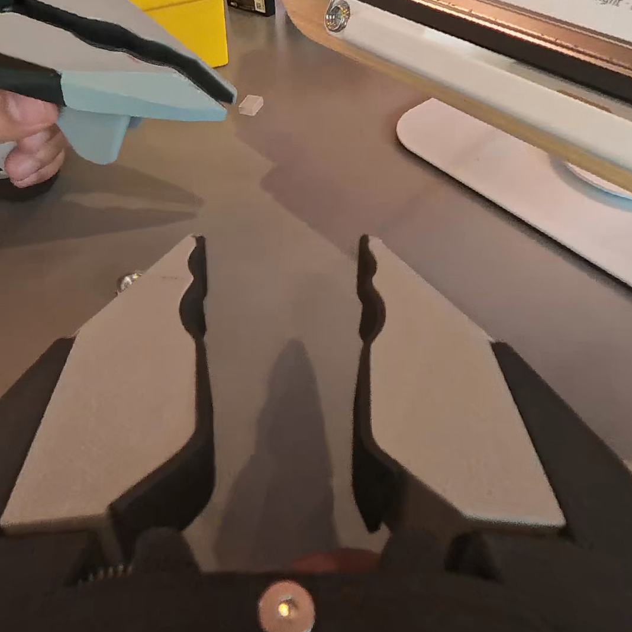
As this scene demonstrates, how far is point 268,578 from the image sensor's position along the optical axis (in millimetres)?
54

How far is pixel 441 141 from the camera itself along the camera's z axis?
0.279 meters

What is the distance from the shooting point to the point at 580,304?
215 millimetres

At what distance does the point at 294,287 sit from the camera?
22.4 centimetres

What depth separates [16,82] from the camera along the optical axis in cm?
16.4

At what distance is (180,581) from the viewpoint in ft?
0.175

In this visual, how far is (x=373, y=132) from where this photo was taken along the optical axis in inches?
11.49

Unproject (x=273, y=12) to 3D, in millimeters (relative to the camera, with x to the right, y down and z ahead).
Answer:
(-39, -266, 393)

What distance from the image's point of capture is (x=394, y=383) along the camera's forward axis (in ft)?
0.281

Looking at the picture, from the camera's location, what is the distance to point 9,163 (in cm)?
22.3

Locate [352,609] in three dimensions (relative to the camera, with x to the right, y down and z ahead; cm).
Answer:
(0.3, 3.0, 5.3)

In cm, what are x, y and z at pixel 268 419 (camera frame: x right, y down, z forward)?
(-2.0, 3.9, 18.8)
